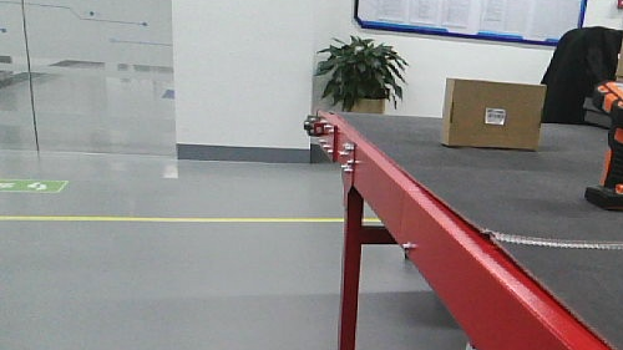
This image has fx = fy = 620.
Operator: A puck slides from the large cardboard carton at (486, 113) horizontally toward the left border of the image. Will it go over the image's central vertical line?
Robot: yes
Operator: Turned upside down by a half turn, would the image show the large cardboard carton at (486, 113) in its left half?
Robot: yes
